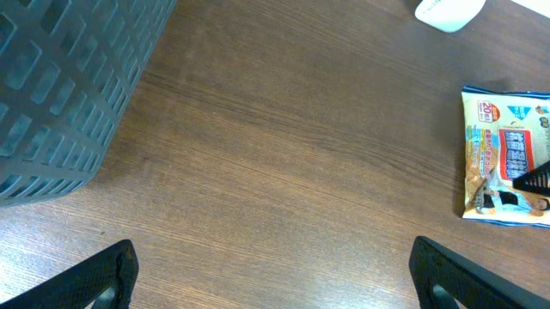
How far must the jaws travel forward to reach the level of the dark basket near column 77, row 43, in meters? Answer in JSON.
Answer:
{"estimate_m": 0.129}
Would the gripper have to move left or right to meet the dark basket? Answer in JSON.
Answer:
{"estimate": "left"}
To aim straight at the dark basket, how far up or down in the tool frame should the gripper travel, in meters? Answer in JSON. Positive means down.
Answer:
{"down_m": -0.058}
